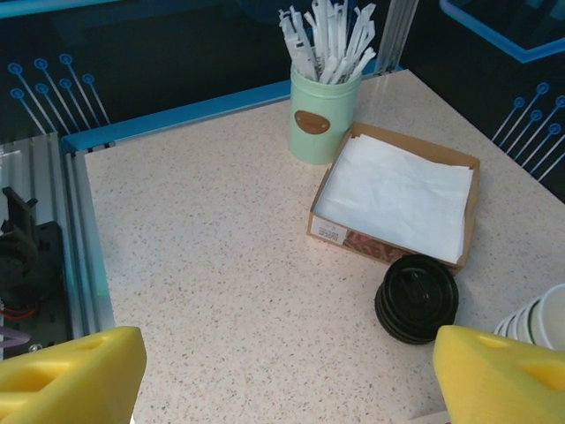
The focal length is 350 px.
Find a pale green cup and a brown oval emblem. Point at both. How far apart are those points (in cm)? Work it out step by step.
Pale green cup: at (322, 108), depth ~ 51.4 cm
Brown oval emblem: at (311, 123), depth ~ 53.7 cm
Gap in the image plane ~ 2.2 cm
Depth gap = 53.7 - 51.4 = 2.3 cm
Total distance = sqrt(gap in the image plane**2 + depth gap**2) = sqrt(2.2**2 + 2.3**2) = 3.2 cm
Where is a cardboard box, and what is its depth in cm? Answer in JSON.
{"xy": [322, 229], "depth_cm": 48.7}
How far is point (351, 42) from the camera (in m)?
0.508
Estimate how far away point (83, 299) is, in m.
0.452
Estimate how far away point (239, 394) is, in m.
0.388
